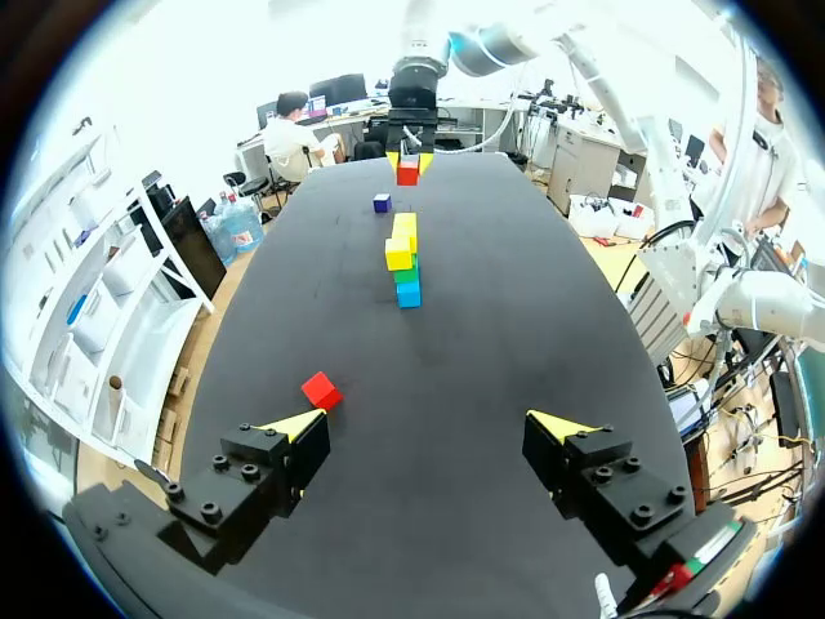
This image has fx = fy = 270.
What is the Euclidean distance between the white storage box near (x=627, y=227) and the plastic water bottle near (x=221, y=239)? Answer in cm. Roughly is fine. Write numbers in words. three hundred thirty-three centimetres
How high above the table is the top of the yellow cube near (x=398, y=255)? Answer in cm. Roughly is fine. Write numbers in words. nine centimetres
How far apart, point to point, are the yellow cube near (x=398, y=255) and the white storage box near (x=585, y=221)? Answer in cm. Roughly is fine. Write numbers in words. one hundred ninety-eight centimetres
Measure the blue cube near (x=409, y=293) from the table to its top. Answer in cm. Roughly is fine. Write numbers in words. three centimetres
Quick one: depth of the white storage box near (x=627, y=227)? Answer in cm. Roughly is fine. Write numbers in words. one hundred seventy-six centimetres
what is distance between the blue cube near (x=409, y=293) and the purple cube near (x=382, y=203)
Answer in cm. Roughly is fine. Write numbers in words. twenty-eight centimetres
